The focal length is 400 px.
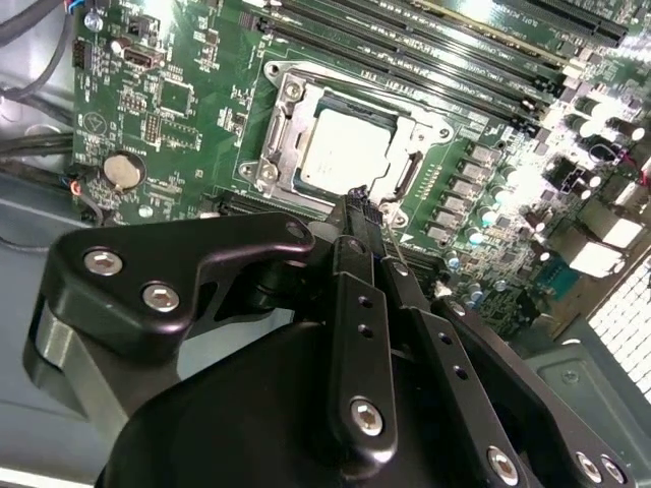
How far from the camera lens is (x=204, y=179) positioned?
23.1 cm

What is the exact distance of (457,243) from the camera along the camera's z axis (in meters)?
0.249

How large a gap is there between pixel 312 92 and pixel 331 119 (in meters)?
0.016

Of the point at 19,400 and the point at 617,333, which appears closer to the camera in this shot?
the point at 19,400

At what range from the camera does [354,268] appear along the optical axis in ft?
0.370

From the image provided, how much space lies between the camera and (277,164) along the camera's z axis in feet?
0.722

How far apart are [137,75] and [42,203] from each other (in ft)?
0.346

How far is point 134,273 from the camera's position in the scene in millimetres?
74

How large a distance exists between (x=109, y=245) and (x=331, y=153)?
151 millimetres

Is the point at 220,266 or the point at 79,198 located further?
the point at 79,198

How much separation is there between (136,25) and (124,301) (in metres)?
0.176

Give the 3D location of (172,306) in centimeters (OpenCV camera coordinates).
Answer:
(-2.7, 1.2, 7.2)

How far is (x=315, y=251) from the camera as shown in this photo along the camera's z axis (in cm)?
12.0

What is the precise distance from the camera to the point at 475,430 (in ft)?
0.235

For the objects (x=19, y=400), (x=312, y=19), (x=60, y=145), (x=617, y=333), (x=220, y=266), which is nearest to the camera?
(x=220, y=266)

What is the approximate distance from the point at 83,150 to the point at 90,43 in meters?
0.059

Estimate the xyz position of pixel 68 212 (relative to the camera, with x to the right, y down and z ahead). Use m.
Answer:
(-0.155, -0.017, 0.243)

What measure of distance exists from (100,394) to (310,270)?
0.199 ft

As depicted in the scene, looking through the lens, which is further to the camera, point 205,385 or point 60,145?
point 60,145

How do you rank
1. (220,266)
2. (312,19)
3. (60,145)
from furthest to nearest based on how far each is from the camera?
(60,145) → (312,19) → (220,266)

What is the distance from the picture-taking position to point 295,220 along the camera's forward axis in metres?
0.119

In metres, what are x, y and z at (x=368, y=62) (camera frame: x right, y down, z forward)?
(0.022, -0.087, 0.195)

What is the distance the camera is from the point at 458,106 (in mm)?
206
